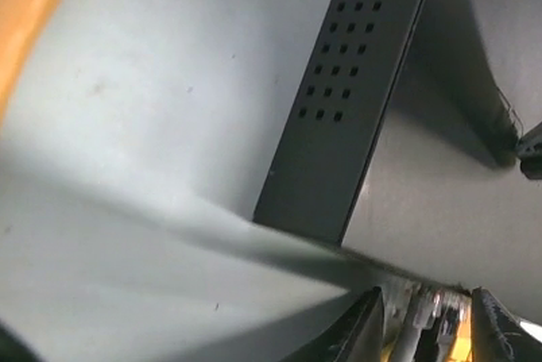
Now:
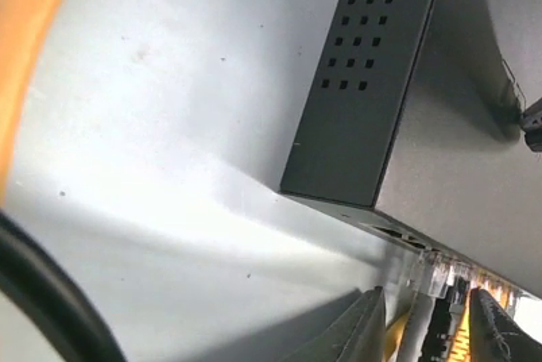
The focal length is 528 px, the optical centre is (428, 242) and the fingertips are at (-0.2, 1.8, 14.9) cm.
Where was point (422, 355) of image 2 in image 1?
out of view
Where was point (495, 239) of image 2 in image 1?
[487, 267]
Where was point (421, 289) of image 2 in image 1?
[406, 319]
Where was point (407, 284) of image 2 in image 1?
[394, 311]
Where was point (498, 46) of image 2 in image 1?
[487, 75]
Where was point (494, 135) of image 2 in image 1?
[486, 163]
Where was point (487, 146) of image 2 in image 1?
[478, 174]
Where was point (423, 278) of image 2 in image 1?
[409, 307]
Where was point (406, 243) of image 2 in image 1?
[389, 271]
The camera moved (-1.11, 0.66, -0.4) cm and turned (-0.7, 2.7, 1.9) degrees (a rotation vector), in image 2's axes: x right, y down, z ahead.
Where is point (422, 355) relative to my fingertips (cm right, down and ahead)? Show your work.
Same point in image 1: out of view, so can't triangulate
Estimated depth ≈ 16.4 cm
Right of the camera = (x - centre x) × depth / focal length = (422 - 428) × 16.4 / 528 = -0.2 cm
Down from the camera = (y - centre y) × depth / focal length = (355 - 242) × 16.4 / 528 = 3.5 cm
Offset = (right, down, depth) - fingertips = (-0.2, 3.5, 16.4) - (-0.2, 1.8, 14.9) = (0.0, 1.7, 1.5) cm
Between the fingers? no
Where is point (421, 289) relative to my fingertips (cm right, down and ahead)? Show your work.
Same point in image 1: (406, 319)
Lens distortion: small
With the camera's turn undone = (406, 319) rotated by (0.7, -2.7, -1.9) degrees = (384, 314)
Disparity in x = 384 - 421 = -37 px
Pixels from centre = 384 - 428 = -44 px
Depth = (focal length × move right - pixels from centre × move ahead) / disparity = (528 × (-1.11) - (-44) × (-0.4)) / (-37) = (-586.08 - 17.6) / (-37) = -603.68 / (-37) = 16.3 cm
Right of the camera = (x - centre x) × depth / focal length = (421 - 428) × 16.3 / 528 = -0.2 cm
Down from the camera = (y - centre y) × depth / focal length = (289 - 242) × 16.3 / 528 = 1.5 cm
Offset = (right, down, depth) - fingertips = (-0.2, 1.5, 16.3) - (-0.2, 1.8, 14.9) = (0.0, -0.3, 1.4) cm
Between the fingers? maybe
